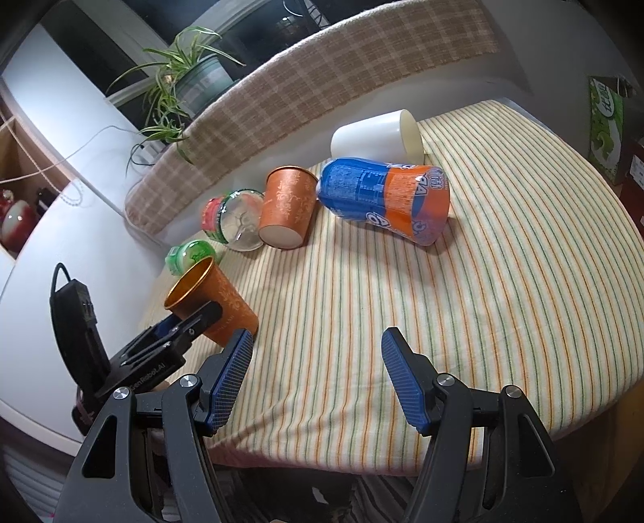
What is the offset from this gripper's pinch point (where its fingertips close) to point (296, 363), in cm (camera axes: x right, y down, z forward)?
(-1.9, 4.6, 7.4)

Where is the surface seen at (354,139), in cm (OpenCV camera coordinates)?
(4.0, -13.7, 23.9)

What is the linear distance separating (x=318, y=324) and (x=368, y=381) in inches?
2.77

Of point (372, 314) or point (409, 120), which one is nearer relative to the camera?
point (372, 314)

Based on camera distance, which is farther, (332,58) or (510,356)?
(332,58)

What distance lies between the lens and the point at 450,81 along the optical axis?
0.275 metres

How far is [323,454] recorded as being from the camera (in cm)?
14.2

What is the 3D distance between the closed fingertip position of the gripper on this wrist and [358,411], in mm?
72

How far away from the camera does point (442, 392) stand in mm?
66

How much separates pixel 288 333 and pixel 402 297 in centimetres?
10.9

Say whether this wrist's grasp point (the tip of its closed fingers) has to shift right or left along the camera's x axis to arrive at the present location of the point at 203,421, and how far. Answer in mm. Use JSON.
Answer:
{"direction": "left", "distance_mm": 35}

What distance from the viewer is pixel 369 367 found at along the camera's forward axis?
0.546 feet

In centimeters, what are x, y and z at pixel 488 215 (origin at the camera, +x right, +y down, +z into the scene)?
(14.8, -4.5, 17.3)

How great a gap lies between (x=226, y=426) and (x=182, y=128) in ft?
1.492

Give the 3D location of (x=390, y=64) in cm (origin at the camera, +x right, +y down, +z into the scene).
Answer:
(11.2, -31.1, 27.2)

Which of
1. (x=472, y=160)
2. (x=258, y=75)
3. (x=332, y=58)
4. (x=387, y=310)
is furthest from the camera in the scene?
(x=258, y=75)

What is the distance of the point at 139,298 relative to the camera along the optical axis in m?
0.535

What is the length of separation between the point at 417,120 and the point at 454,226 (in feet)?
0.880

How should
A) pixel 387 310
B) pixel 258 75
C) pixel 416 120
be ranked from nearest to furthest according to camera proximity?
pixel 387 310, pixel 258 75, pixel 416 120

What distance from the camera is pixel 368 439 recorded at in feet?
0.439

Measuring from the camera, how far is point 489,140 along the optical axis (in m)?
0.213

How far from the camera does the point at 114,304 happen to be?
0.464 meters

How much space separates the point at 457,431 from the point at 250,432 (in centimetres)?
19.4

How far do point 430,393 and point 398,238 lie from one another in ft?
0.554

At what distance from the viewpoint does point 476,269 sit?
15.9cm

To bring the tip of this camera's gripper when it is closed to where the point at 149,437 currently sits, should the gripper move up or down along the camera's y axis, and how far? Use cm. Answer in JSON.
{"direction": "down", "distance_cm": 2.3}
